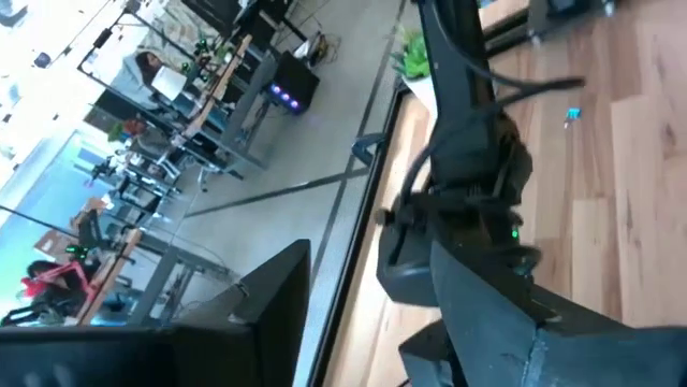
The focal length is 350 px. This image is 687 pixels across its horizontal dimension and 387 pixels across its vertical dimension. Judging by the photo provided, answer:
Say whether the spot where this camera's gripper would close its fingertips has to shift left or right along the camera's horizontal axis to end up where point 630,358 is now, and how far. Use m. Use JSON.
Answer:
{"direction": "right", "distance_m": 0.025}

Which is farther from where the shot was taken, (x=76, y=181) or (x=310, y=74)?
(x=76, y=181)

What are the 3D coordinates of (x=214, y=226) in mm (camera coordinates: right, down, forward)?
(-1545, 351, 4076)

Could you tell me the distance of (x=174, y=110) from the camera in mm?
3652

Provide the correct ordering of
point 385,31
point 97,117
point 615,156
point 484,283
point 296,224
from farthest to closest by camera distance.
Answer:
point 97,117 > point 385,31 > point 296,224 > point 615,156 > point 484,283

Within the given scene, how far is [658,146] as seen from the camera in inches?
15.61

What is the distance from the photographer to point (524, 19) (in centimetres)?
64.9

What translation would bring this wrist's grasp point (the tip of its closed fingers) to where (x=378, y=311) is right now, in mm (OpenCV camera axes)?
(43, 169, 461)

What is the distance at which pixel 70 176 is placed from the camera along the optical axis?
166.79 inches

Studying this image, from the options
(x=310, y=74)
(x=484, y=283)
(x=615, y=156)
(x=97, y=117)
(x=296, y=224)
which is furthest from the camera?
(x=97, y=117)

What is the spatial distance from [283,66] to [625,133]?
11.858 ft

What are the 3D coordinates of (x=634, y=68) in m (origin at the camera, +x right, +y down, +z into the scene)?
(0.389, -0.172, 0.463)

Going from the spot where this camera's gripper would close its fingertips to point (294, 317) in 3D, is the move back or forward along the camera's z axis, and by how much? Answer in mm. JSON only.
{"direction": "back", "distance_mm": 26}

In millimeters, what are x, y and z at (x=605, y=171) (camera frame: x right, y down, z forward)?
(321, -31, 424)

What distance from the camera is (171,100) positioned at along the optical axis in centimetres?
337.6

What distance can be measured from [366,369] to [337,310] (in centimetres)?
12.4

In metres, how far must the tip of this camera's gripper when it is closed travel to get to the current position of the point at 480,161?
0.177

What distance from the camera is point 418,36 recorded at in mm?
590

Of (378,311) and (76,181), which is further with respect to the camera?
(76,181)

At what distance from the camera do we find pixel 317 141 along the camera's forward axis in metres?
3.246

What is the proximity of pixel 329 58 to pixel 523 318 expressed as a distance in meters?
4.492

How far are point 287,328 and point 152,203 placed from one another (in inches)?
217.46

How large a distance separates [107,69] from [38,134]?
137.6 cm

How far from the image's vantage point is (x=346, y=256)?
67.5 cm

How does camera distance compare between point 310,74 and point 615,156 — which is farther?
point 310,74

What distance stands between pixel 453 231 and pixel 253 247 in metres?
3.023

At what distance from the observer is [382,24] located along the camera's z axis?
11.638 ft
